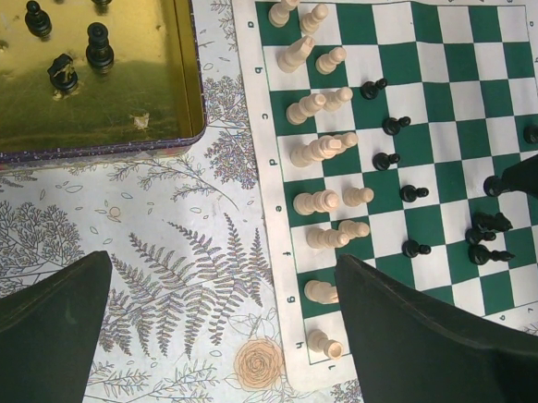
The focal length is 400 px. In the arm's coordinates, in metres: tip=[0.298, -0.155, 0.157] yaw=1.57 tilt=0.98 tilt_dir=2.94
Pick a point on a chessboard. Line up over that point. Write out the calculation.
Chessboard: at (449, 41)
Where the gripper would land: (168, 251)
Offset right in the image ~ 0.260 m
Offset up in the image ~ 0.197 m
Image right, in the arm's axes = (cos(yaw), sin(yaw)) = (cos(1.57), sin(1.57)) = (0.001, 1.000)
Image up, in the arm's axes = (-sin(yaw), cos(yaw)) = (-1.000, 0.001)
Move = offset right * image right + offset up * image up = 0.260 * (0.001, 1.000) + 0.197 * (-1.000, 0.001) = (-0.197, 0.260) m
Goal = tip + move = (0.298, -0.155) + (-0.197, 0.260) = (0.101, 0.105) m
Distance to move = sqrt((-0.197)**2 + 0.260**2) = 0.326 m
Lined up before the move (within 0.02 m)? 0.326 >= 0.02, so no
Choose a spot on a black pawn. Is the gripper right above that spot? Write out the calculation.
Black pawn: at (99, 50)
Where the gripper would land: (168, 251)
Offset right in the image ~ -0.052 m
Offset up in the image ~ 0.133 m
Image right, in the arm's axes = (cos(yaw), sin(yaw)) = (cos(1.57), sin(1.57)) = (0.001, 1.000)
Image up, in the arm's axes = (-sin(yaw), cos(yaw)) = (-1.000, 0.001)
Move = offset right * image right + offset up * image up = -0.052 * (0.001, 1.000) + 0.133 * (-1.000, 0.001) = (-0.133, -0.052) m
Goal = tip + move = (0.298, -0.155) + (-0.133, -0.052) = (0.165, -0.207) m
Distance to move = sqrt((-0.133)**2 + (-0.052)**2) = 0.143 m
Lined up (within 0.02 m)? 0.143 >= 0.02, so no
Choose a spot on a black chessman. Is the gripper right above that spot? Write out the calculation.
Black chessman: at (393, 124)
Where the gripper would land: (168, 251)
Offset right in the image ~ 0.191 m
Offset up in the image ~ 0.109 m
Image right, in the arm's axes = (cos(yaw), sin(yaw)) = (cos(1.57), sin(1.57)) = (0.001, 1.000)
Image up, in the arm's axes = (-sin(yaw), cos(yaw)) = (-1.000, 0.001)
Move = offset right * image right + offset up * image up = 0.191 * (0.001, 1.000) + 0.109 * (-1.000, 0.001) = (-0.109, 0.191) m
Goal = tip + move = (0.298, -0.155) + (-0.109, 0.191) = (0.189, 0.036) m
Distance to move = sqrt((-0.109)**2 + 0.191**2) = 0.220 m
Lined up (within 0.02 m)? 0.220 >= 0.02, so no
